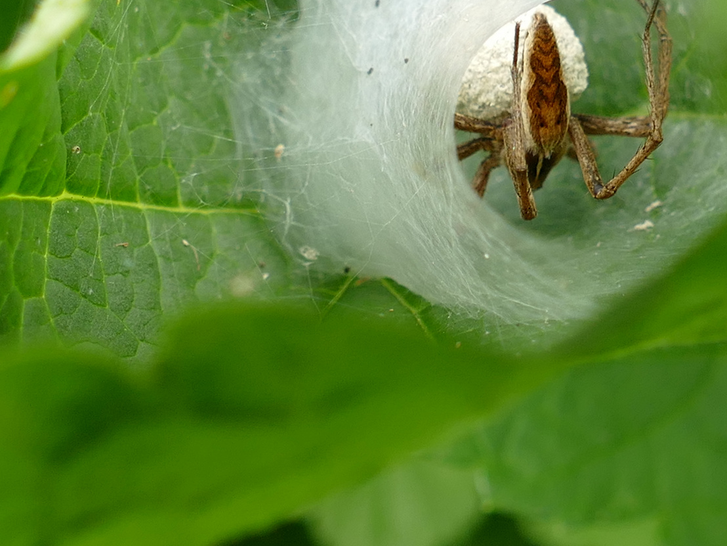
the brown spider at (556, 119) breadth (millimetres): 15
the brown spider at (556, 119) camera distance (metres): 0.061
